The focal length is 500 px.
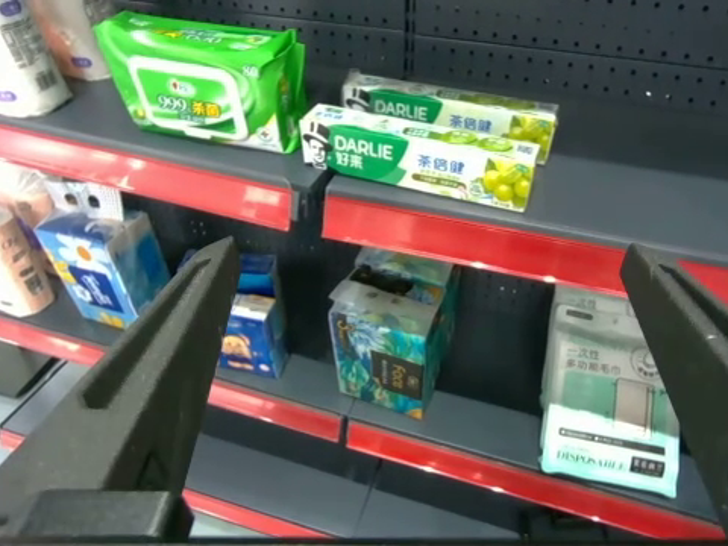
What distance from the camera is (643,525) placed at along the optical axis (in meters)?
0.62

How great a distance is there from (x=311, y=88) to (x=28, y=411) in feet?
3.13

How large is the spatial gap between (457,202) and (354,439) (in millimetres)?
406

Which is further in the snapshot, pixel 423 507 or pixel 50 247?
pixel 423 507

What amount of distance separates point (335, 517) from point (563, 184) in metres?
0.74

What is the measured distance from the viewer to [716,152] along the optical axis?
50.1 cm

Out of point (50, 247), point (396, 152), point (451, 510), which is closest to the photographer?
point (396, 152)

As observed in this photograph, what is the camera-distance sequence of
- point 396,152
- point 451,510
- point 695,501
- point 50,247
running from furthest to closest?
point 451,510 → point 50,247 → point 695,501 → point 396,152

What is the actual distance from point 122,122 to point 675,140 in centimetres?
59.3

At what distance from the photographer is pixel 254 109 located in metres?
0.46

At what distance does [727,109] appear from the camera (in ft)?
1.80

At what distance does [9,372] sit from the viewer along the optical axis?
131.9 cm

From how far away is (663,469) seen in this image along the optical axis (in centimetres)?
60.7

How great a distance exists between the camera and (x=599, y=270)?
400 millimetres

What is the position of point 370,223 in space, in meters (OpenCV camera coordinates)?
(0.007, -0.043, 0.445)

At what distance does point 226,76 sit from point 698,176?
455 millimetres

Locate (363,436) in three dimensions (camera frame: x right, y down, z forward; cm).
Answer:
(0.0, 22.9, 69.3)

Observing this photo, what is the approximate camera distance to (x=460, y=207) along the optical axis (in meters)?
0.43

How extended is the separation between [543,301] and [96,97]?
2.140 ft

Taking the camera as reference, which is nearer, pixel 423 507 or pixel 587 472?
pixel 587 472

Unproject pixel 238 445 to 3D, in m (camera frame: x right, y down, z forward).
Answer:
(-0.251, 0.348, 1.013)

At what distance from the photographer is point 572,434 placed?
0.63m
